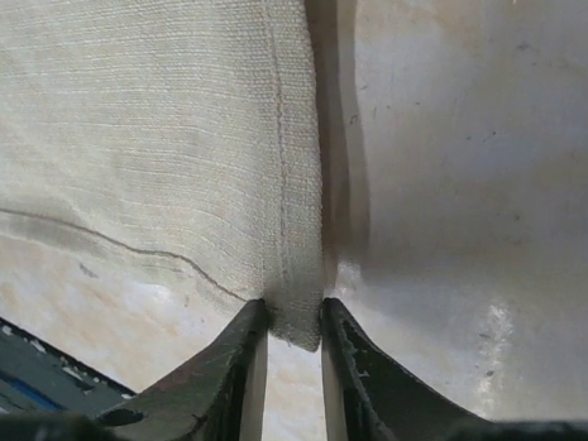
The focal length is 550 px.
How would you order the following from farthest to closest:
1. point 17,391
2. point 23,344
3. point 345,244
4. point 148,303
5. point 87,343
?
point 17,391, point 23,344, point 87,343, point 148,303, point 345,244

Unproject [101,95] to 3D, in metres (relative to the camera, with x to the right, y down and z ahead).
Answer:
(-0.058, -0.038, 0.166)

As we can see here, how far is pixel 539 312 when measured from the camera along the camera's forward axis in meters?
0.12

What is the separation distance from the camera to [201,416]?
7.1cm

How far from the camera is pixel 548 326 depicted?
0.12m

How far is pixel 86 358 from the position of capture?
0.964 feet

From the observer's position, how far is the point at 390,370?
9.1 centimetres

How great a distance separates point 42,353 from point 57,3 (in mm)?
234

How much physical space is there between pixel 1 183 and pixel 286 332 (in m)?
0.15

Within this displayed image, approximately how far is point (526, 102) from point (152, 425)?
84 millimetres

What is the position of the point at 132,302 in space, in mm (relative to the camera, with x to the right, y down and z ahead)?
(-68, 35, 231)

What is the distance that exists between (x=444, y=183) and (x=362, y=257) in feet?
0.11

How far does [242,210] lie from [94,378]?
7.69 inches

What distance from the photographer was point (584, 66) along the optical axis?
9.3 cm

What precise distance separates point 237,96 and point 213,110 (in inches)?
0.42

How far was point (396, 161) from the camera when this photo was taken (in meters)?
0.12

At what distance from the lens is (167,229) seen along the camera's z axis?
7.15 inches

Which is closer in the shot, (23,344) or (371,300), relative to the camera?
(371,300)

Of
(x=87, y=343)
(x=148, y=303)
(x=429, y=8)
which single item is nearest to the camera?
(x=429, y=8)

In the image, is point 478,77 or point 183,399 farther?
point 478,77

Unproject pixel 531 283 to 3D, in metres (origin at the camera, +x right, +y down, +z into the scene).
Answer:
(0.053, 0.014, 0.120)

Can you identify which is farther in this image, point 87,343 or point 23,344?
point 23,344

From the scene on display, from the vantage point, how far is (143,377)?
26.5 centimetres
